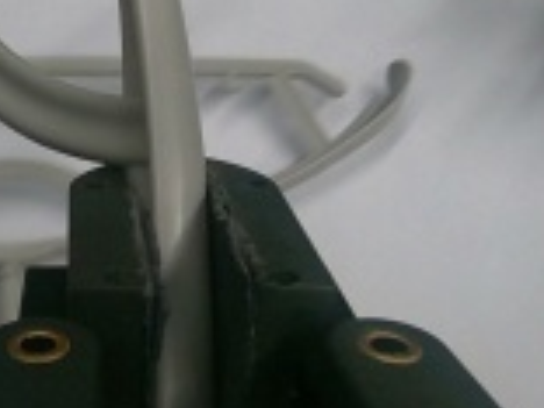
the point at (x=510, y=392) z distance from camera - 35.7 cm
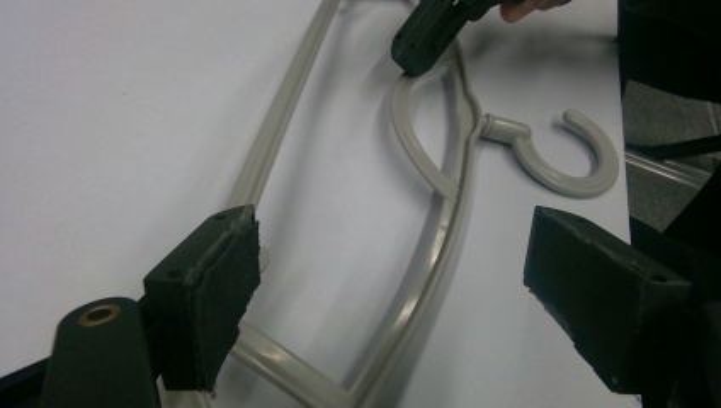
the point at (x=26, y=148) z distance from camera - 17.6 cm
